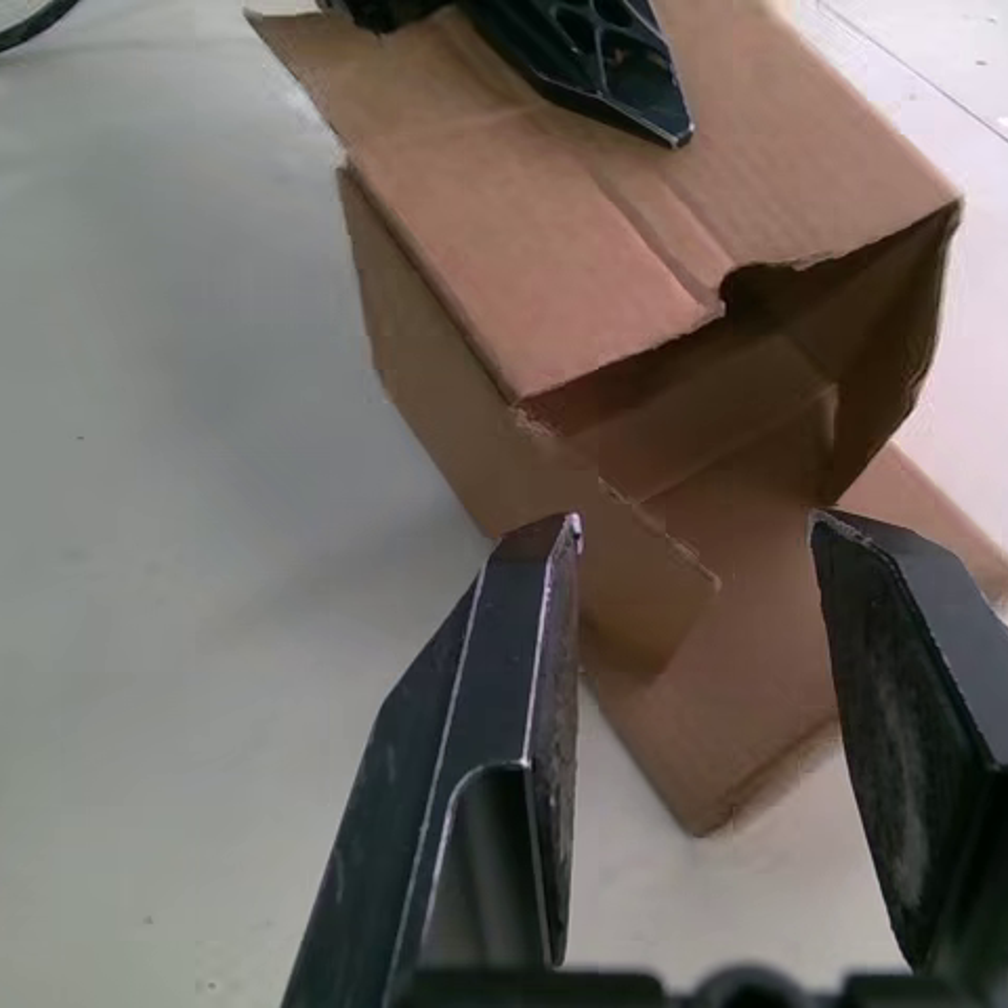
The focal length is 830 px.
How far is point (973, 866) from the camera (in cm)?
6.2
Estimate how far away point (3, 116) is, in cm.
24.3
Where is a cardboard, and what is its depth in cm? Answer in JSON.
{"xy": [620, 324], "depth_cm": 13.4}
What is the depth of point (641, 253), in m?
0.143
